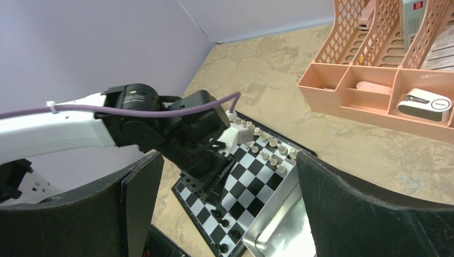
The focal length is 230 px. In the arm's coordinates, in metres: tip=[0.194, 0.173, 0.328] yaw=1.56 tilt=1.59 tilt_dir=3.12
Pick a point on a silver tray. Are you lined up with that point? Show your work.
Silver tray: at (278, 235)
Spot straight below the gripper: (347, 253)
Offset right in the picture ≈ -0.108 m
Offset up in the picture ≈ 0.043 m
Picture right, in the arm's axes = (cos(yaw), sin(yaw)) = (cos(1.56), sin(1.56)) = (0.011, 1.000)
Picture up, in the arm's axes = (-sin(yaw), cos(yaw)) = (-1.000, 0.011)
Move = offset right × picture right + offset up × picture up = -0.108 × (0.011, 1.000) + 0.043 × (-1.000, 0.011) = (-0.044, -0.108) m
New position = tip + move = (0.194, 0.173) + (-0.044, -0.108) = (0.150, 0.065) m
Distance to move = √((-0.044)² + (-0.108)²) = 0.117 m
Lined up (within 0.02 m)? 0.117 ≥ 0.02, so no
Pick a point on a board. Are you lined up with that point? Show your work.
Board: at (254, 179)
Spot straight below the gripper: (347, 253)
Offset right in the picture ≈ -0.139 m
Offset up in the picture ≈ 0.161 m
Picture right, in the arm's axes = (cos(yaw), sin(yaw)) = (cos(1.56), sin(1.56)) = (0.011, 1.000)
Picture up, in the arm's axes = (-sin(yaw), cos(yaw)) = (-1.000, 0.011)
Move = offset right × picture right + offset up × picture up = -0.139 × (0.011, 1.000) + 0.161 × (-1.000, 0.011) = (-0.163, -0.137) m
New position = tip + move = (0.194, 0.173) + (-0.163, -0.137) = (0.031, 0.036) m
Distance to move = √((-0.163)² + (-0.137)²) = 0.213 m
Lined up (within 0.02 m)? 0.213 ≥ 0.02, so no
